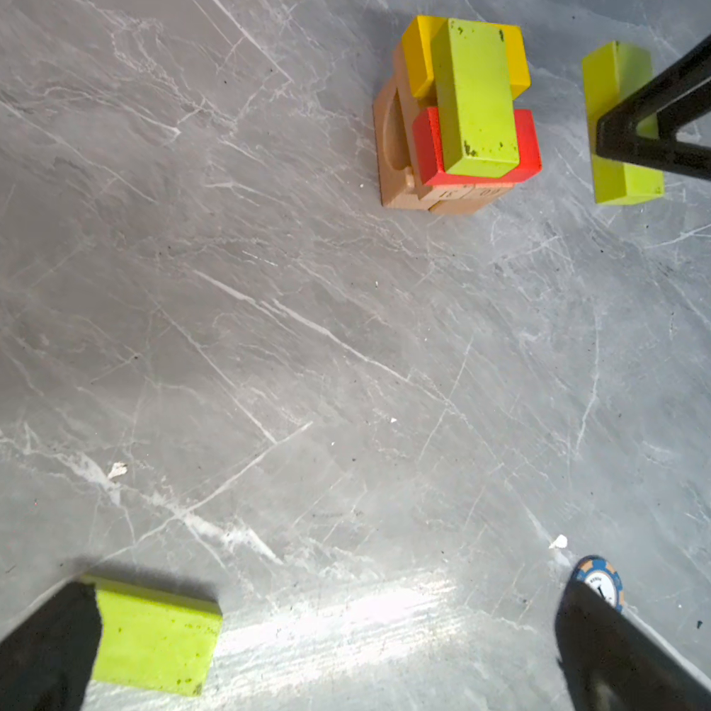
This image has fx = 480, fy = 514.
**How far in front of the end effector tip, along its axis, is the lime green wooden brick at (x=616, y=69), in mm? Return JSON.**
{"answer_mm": 162}

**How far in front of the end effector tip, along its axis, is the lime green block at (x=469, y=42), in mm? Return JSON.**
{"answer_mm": 179}

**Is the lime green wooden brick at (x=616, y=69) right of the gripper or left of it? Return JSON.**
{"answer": "right"}

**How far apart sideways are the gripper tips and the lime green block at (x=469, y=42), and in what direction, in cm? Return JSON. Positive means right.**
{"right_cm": 6.5}

